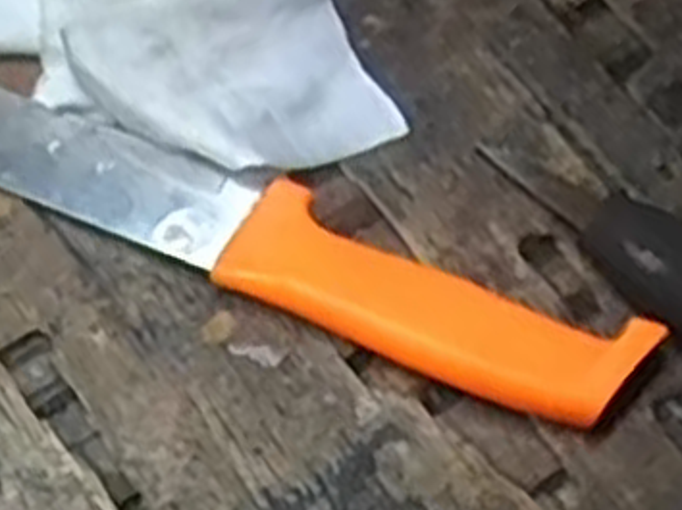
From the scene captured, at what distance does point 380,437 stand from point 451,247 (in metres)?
0.062

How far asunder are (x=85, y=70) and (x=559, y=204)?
0.467ft

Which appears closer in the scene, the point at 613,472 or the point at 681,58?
the point at 613,472

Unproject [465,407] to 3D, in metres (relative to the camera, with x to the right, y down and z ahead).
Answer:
(0.034, 0.042, 0.365)

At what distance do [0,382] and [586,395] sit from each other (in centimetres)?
15.9

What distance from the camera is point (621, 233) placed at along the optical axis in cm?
37.6

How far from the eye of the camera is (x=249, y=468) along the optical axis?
0.354 meters

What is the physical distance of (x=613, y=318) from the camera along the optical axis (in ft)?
1.249

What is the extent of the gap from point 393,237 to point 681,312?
82 mm

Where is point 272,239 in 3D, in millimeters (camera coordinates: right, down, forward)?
(-19, -4, 369)

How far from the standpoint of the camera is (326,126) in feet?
1.301

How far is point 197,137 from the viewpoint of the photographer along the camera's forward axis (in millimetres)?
367

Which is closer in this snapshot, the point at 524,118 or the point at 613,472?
the point at 613,472

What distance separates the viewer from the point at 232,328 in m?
0.371

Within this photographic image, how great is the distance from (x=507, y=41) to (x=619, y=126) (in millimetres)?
44

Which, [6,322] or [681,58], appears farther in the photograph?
[681,58]

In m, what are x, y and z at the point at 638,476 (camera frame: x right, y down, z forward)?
(0.080, 0.060, 0.361)

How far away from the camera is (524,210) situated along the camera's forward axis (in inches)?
15.41

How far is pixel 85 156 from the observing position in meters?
0.384

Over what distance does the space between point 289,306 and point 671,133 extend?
0.129m

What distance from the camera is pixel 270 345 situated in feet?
1.211
